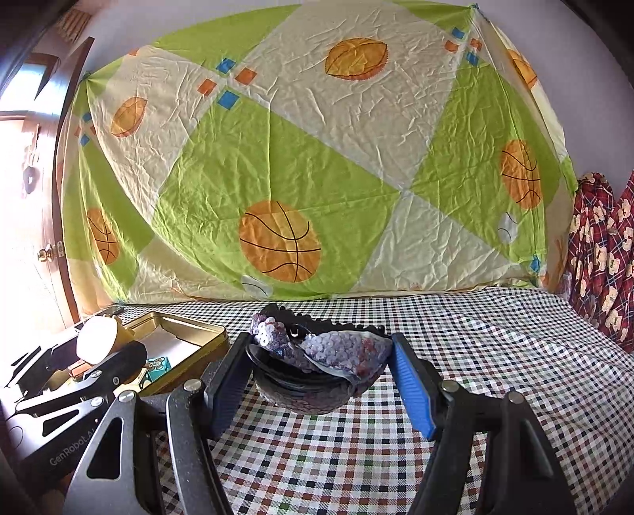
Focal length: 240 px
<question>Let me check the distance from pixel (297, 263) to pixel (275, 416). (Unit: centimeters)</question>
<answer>29.2 centimeters.</answer>
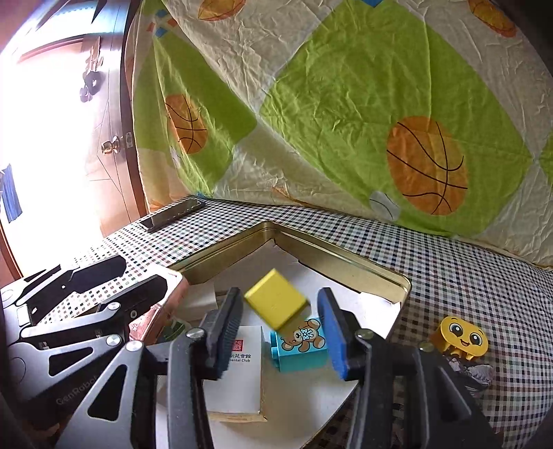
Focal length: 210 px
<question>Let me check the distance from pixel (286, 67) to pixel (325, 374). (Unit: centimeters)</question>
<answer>42.1 centimeters.</answer>
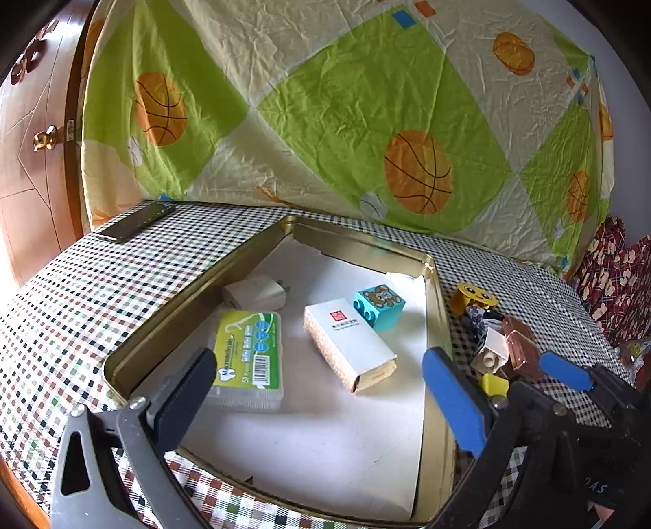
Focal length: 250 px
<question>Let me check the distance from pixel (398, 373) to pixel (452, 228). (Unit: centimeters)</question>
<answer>40.3 centimeters.</answer>
